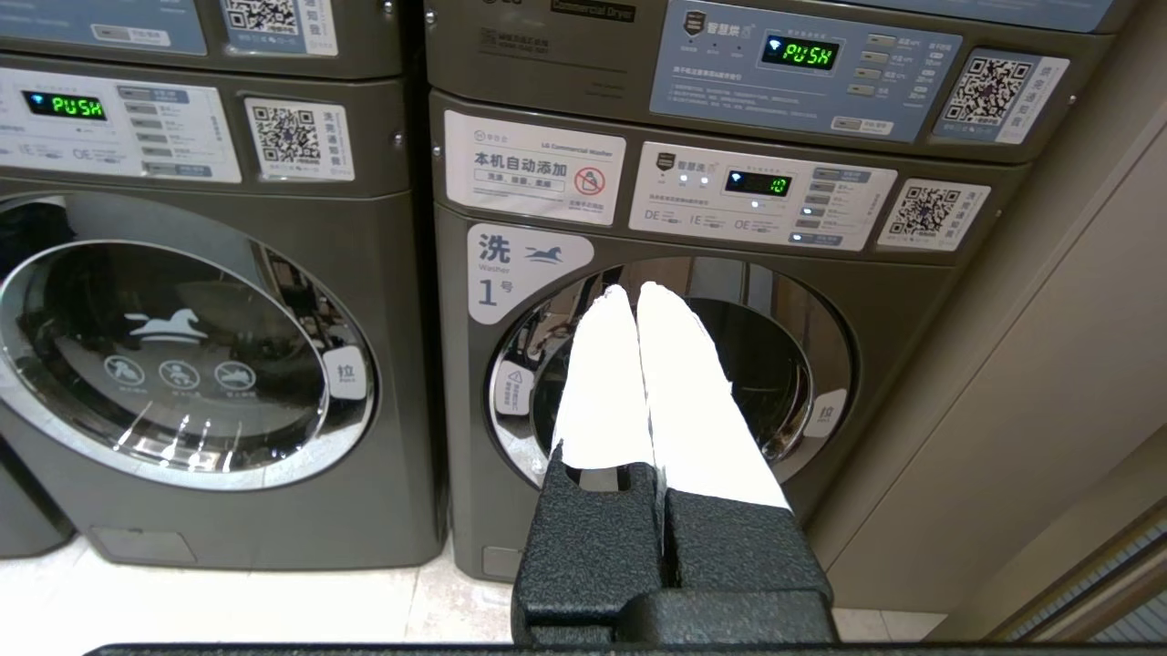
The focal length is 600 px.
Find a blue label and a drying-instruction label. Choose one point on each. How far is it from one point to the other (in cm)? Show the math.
Blue label: pixel (771, 69), depth ~ 56.1 cm
Drying-instruction label: pixel (524, 169), depth ~ 63.7 cm
Difference across the image ~ 25.3 cm
Depth difference = 63.7 - 56.1 = 7.6 cm
Distance = sqrt(difference across the image**2 + depth difference**2) = sqrt(25.3**2 + 7.6**2) = 26.4 cm
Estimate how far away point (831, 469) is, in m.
1.01
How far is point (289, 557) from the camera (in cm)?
114.8
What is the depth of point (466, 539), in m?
1.13
